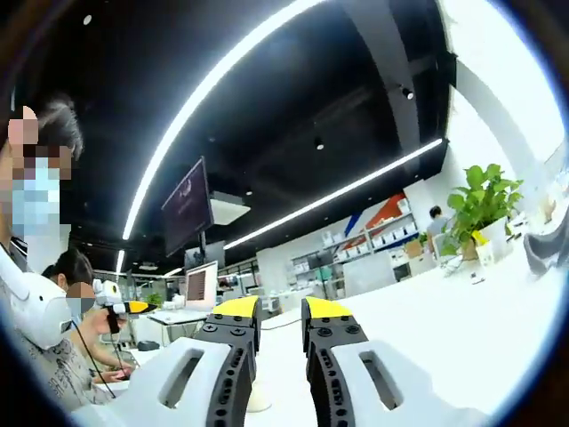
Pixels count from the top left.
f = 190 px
Q: distance between point (271, 236) and point (291, 214)?
a. 6.17 meters
b. 2.93 meters
c. 0.66 meters
d. 1.39 meters
Answer: d
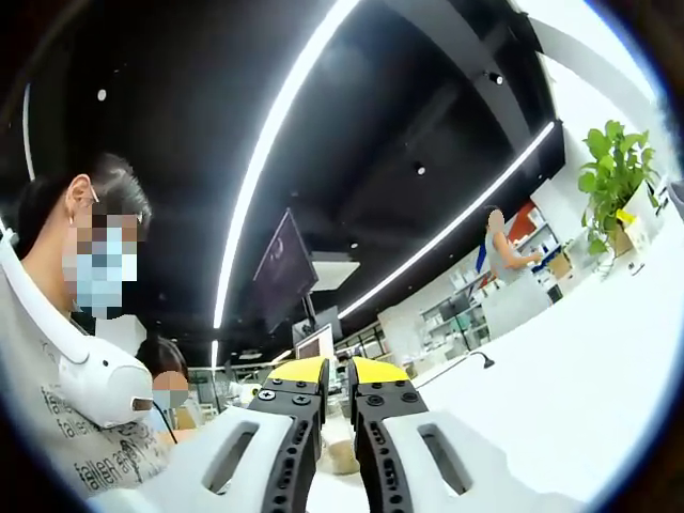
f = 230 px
Q: distance between point (394, 160) and point (404, 215)?
a. 0.62 meters
b. 1.13 meters
Answer: b
